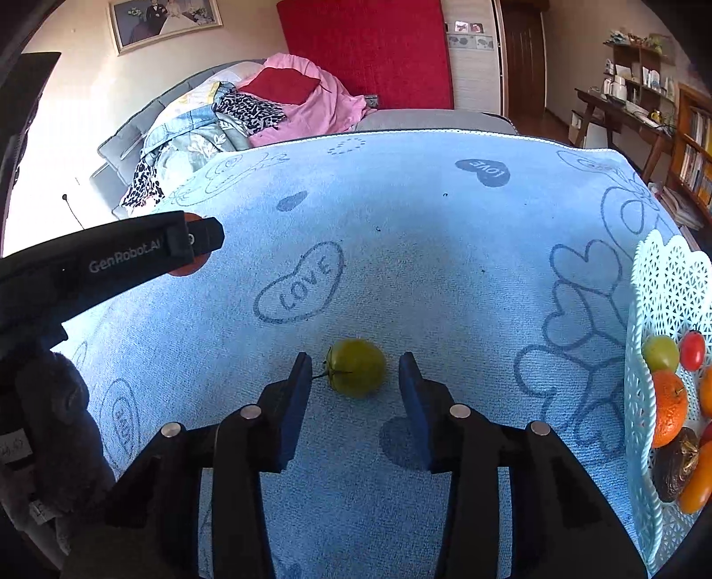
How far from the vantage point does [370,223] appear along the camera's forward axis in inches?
8.94

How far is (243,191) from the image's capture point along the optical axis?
32.3 cm

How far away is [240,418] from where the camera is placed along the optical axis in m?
0.074

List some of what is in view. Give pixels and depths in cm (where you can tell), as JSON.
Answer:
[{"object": "mandarin", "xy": [189, 268]}, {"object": "green tomato", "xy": [356, 368], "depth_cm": 12.3}, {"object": "pale blue lattice basket", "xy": [641, 401]}, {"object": "towel", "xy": [423, 267], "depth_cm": 18.5}]

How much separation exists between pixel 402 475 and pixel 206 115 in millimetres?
1325

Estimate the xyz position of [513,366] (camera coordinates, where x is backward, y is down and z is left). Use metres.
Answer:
(-0.126, 0.040, -0.087)

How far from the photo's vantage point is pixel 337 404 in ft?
0.444

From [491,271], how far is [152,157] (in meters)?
1.325

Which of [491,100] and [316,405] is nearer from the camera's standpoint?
[316,405]

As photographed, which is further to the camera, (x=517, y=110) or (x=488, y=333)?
(x=517, y=110)

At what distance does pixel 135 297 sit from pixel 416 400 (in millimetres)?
297

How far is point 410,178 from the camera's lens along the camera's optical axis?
0.883ft

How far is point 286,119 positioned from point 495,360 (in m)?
1.376

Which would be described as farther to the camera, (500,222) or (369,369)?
(500,222)

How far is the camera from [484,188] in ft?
0.767

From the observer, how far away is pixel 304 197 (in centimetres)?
27.9

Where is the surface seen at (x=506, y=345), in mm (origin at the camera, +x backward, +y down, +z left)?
(-135, 30, -86)

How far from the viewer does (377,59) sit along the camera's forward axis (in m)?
2.063
